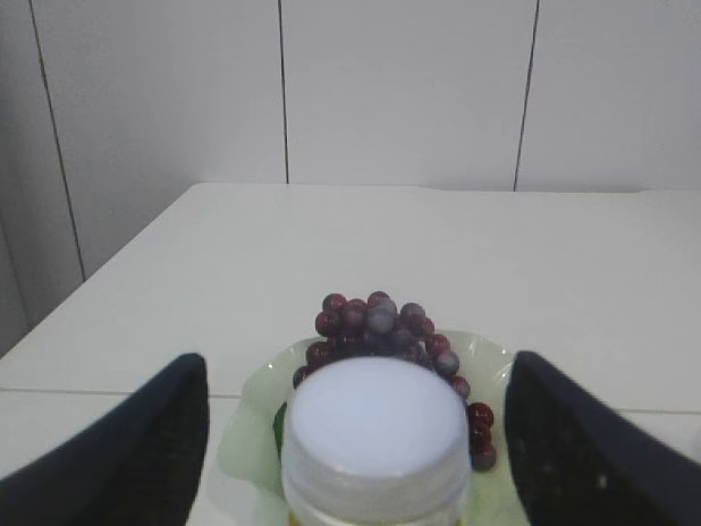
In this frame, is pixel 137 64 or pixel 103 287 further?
pixel 137 64

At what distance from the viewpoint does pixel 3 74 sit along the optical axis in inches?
36.42

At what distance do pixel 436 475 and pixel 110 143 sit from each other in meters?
0.992

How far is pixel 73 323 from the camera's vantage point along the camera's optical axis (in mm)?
553

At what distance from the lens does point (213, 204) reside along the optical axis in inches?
34.93

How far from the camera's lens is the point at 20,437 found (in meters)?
0.408

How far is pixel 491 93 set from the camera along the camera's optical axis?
2.949 feet

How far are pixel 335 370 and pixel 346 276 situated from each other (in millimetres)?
519

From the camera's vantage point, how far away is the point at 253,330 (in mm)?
541

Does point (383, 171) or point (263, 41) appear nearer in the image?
point (263, 41)

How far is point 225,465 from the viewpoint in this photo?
312 mm

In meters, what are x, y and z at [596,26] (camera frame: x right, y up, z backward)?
(0.375, 0.362, -0.851)

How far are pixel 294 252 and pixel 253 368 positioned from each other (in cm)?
25.3

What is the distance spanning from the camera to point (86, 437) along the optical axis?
0.279ft

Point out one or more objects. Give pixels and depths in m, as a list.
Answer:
- white cap (377, 425): 0.118 m

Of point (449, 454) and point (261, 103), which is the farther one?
point (261, 103)

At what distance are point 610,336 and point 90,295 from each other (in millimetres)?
533

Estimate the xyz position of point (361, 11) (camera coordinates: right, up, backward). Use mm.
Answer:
(17, 388, -852)
